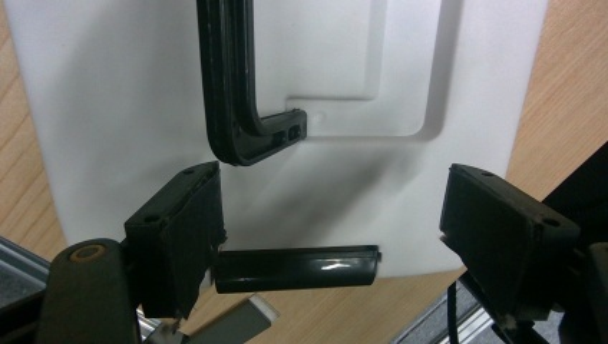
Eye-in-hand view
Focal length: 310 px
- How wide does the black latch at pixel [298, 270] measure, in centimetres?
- It's about 1.7 centimetres across.
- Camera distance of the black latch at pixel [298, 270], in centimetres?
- 12.8 centimetres, roughly.
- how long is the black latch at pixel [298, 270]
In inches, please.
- Probably 2.7 inches.
